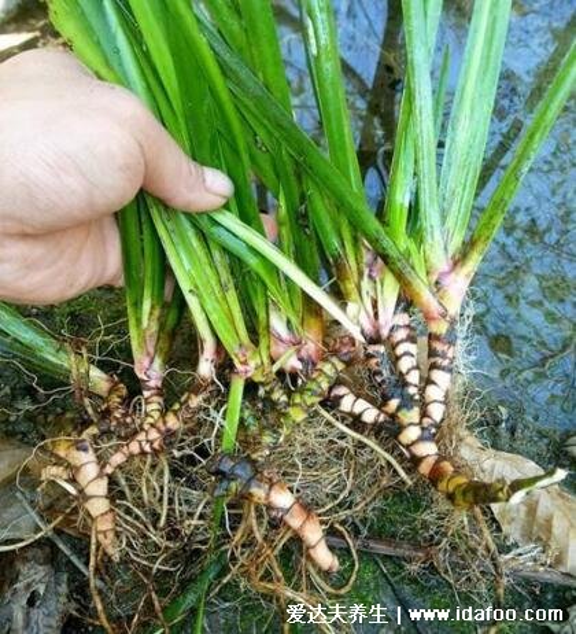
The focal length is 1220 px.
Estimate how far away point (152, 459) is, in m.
0.751
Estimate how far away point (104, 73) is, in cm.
67.9
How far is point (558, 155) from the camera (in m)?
0.897
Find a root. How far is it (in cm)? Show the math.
Pixel: (274, 504)
Edge pixels: (218, 456), (339, 564)
Size in pixels = sqrt((339 - 218)^2 + (564 - 456)^2) = 162 px
Real size ≈ 9.4 cm
Distance = focal length * real size / size in pixels = 1220 * 9.4 / 162 = 70.8 cm
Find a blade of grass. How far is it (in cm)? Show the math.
Pixel: (320, 169)
Edge pixels: (202, 24), (440, 312)
Size in pixels = sqrt((440 - 202)^2 + (312 - 24)^2) = 374 px
Real size ≈ 21.2 cm
Distance = focal length * real size / size in pixels = 1220 * 21.2 / 374 = 69.2 cm
